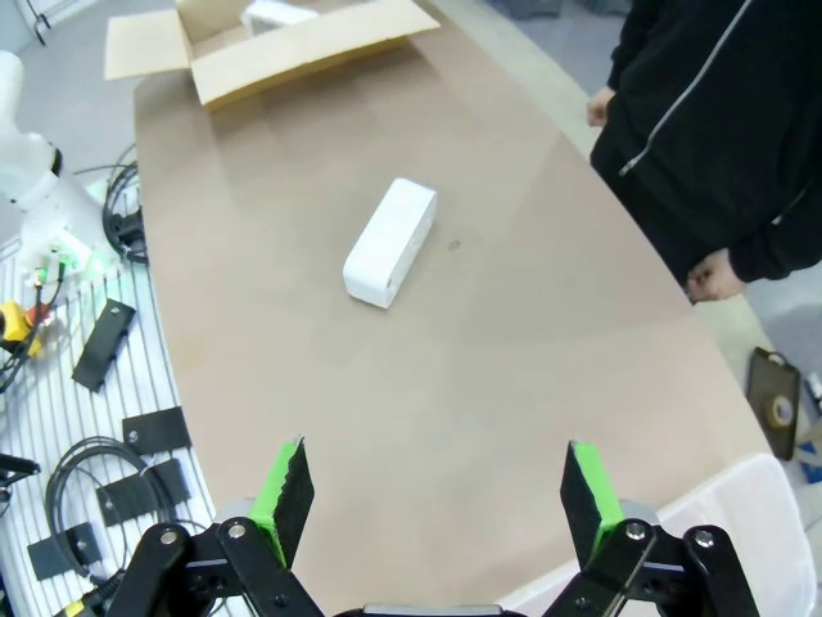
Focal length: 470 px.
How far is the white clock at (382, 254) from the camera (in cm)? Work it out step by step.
True span ≈ 13.7 cm
Endpoints: (359, 299), (419, 185)
Apparent span = √((419 − 359)² + (299 − 185)²) = 129 px
Distance = focal length × true span ÷ apparent span = 470 × 13.7 ÷ 129 = 49.9 cm
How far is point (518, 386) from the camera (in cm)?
47.5
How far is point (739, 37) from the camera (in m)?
0.38
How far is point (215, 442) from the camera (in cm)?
44.8
